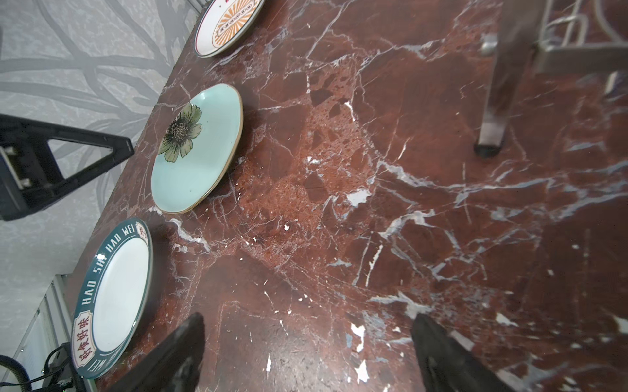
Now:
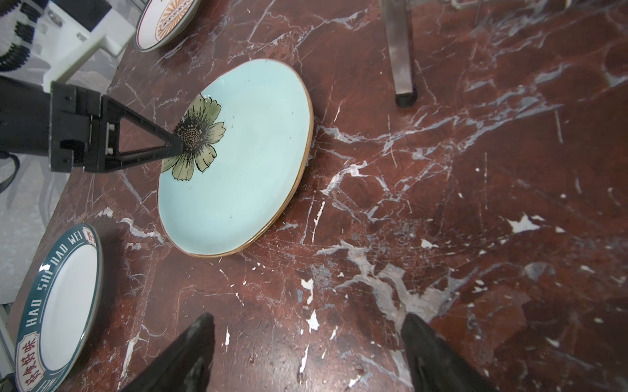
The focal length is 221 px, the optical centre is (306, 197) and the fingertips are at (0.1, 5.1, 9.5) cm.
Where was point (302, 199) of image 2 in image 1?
[356, 237]
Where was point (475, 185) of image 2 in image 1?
[571, 265]
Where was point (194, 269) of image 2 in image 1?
[238, 285]
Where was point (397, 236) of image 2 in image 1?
[467, 302]
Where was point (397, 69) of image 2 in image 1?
[488, 116]
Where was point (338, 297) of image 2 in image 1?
[392, 353]
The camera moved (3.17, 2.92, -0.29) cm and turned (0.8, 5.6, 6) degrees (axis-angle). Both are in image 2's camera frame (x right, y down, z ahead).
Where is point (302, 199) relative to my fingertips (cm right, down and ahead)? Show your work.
Match in image 1: (356, 237)
Lens distortion: small
Without the rotation = (356, 237) rotated by (-0.8, -5.6, -6) degrees = (338, 235)
Disparity in x = 338 - 302 = 36 px
Pixels from centre = 338 - 306 = 32 px
Depth = (focal length * move right - pixels from centre * move ahead) / disparity = (221 * 3.17 - 32 * (-0.29)) / 36 = (700.57 - (-9.28)) / 36 = 709.85 / 36 = 19.7 cm
Right of the camera = (x - centre x) * depth / focal length = (302 - 306) * 19.7 / 221 = -0.4 cm
Down from the camera = (y - centre y) * depth / focal length = (199 - 197) * 19.7 / 221 = 0.2 cm
From the fingertips = (right, down, depth) - fingertips = (-0.4, 0.2, 19.7) - (0.1, 5.1, 9.5) = (-0.5, -4.9, 10.2) cm
Would closing now pinch that exact spot? no
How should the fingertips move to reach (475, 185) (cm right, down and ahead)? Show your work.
Match in image 1: (571, 265)
Lens distortion: small
Without the rotation = (571, 265) rotated by (-0.8, -5.6, -6) degrees = (529, 237)
Disparity in x = 529 - 475 = 54 px
Pixels from centre = 529 - 306 = 223 px
Depth = (focal length * move right - pixels from centre * move ahead) / disparity = (221 * 3.17 - 223 * (-0.29)) / 54 = (700.57 - (-64.67)) / 54 = 765.24 / 54 = 14.2 cm
Right of the camera = (x - centre x) * depth / focal length = (475 - 306) * 14.2 / 221 = 10.9 cm
Down from the camera = (y - centre y) * depth / focal length = (185 - 197) * 14.2 / 221 = -0.8 cm
From the fingertips = (right, down, depth) - fingertips = (10.9, -0.8, 14.2) - (0.1, 5.1, 9.5) = (10.8, -5.9, 4.7) cm
Would closing now pinch that exact spot? no
